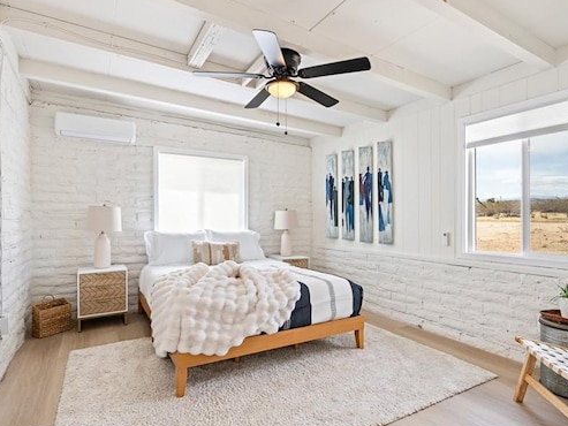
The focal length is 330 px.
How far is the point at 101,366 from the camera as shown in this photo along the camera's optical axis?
258cm

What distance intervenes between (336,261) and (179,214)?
2331mm

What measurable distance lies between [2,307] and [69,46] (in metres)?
2.06

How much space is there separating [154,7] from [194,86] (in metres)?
1.21

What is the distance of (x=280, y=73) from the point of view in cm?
235

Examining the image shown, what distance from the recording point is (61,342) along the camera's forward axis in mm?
3094

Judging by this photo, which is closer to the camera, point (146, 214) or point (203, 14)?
point (203, 14)

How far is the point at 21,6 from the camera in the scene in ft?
7.24

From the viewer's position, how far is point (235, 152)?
4.78m

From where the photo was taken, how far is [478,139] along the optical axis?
3.21m

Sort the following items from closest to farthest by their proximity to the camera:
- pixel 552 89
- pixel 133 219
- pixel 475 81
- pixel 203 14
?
pixel 203 14
pixel 552 89
pixel 475 81
pixel 133 219

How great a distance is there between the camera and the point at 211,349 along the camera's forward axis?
7.34ft

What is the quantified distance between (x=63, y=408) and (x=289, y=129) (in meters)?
3.86

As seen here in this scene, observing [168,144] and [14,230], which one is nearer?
[14,230]

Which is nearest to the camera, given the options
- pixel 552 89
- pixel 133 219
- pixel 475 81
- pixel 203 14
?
pixel 203 14

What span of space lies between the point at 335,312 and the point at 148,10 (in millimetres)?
2691

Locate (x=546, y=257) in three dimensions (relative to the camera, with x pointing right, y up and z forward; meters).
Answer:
(2.20, -0.37, 2.72)

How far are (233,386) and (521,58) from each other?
3.23 metres

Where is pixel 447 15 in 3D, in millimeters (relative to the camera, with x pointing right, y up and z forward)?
(988, 1191, 1990)

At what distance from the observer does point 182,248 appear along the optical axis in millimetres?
3976

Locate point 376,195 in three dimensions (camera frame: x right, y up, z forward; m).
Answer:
(1.19, 0.23, 4.24)

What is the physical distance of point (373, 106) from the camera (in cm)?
397

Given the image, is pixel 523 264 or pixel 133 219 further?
pixel 133 219
